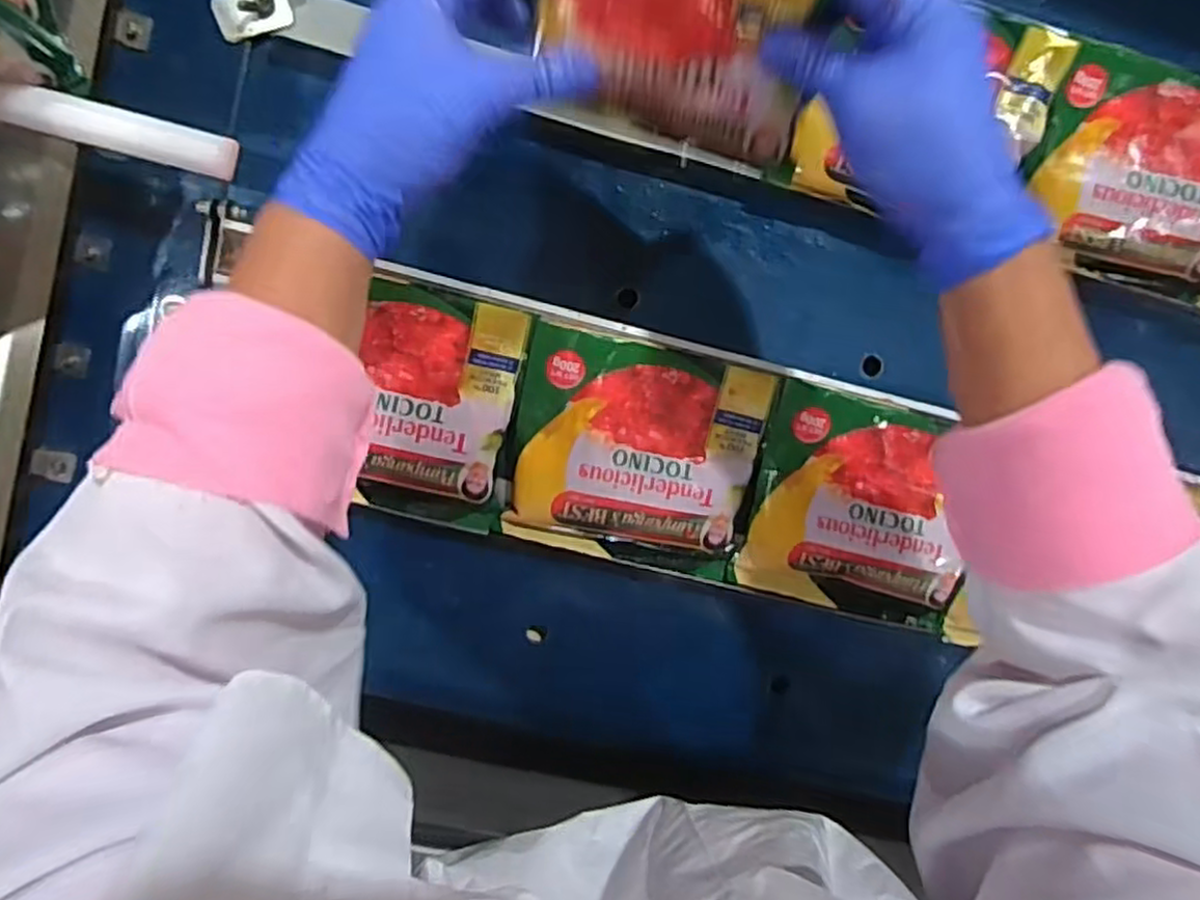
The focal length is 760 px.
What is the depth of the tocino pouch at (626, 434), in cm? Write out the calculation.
Edges: (514, 420), (752, 478)
Actual size ≈ 15.0 cm
Size in the image = sqrt((752 - 514)^2 + (478 - 420)^2) = 245 px
Distance = focal length * actual size / size in the image = 760 * 15.0 / 245 = 46.5 cm
